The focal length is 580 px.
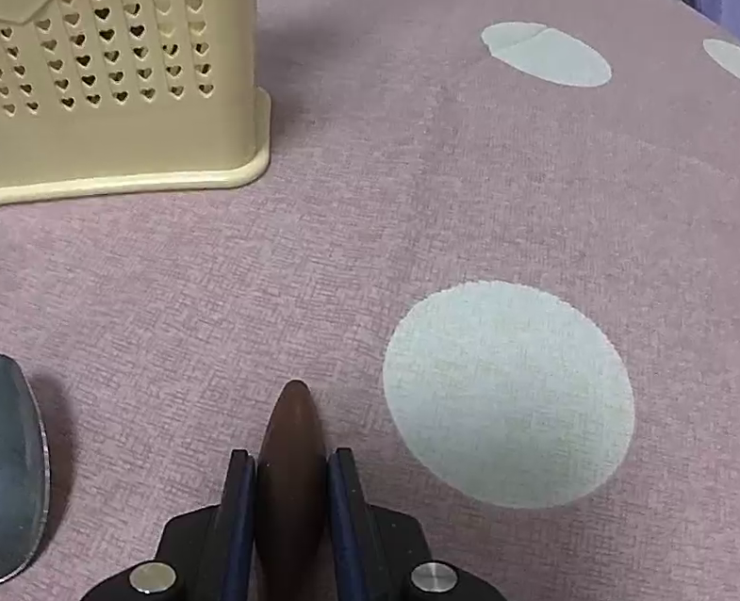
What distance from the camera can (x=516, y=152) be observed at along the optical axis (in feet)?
0.701

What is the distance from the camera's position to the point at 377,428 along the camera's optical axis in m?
0.139

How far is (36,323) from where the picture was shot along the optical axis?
0.488 ft

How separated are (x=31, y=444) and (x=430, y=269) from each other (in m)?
0.119

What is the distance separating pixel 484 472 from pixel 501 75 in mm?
189

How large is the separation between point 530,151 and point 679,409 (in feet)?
0.371

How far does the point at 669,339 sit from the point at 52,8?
20.4 centimetres

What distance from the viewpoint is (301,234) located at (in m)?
0.177

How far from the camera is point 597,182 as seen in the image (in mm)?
207

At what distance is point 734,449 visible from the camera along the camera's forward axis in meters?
0.141

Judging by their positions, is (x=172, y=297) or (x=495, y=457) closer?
(x=495, y=457)

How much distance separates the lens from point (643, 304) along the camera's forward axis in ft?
0.562

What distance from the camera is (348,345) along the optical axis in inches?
6.04

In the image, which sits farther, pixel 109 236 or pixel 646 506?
pixel 109 236

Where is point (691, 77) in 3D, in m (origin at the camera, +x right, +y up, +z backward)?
(0.191, 0.129, -0.283)

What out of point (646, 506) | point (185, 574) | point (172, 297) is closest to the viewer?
point (185, 574)

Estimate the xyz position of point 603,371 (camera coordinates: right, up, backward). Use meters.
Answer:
(0.067, -0.019, -0.154)

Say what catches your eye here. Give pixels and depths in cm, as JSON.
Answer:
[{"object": "spoon", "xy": [289, 458], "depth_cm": 11.2}]
